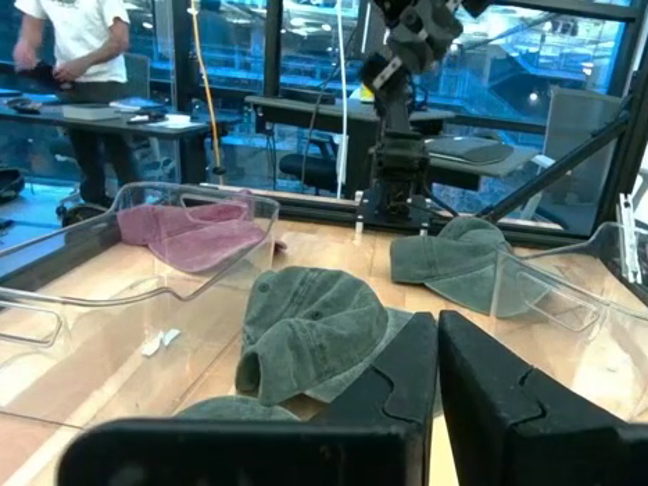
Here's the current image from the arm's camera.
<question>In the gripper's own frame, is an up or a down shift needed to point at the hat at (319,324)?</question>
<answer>down</answer>
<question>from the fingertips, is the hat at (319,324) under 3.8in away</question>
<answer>no</answer>
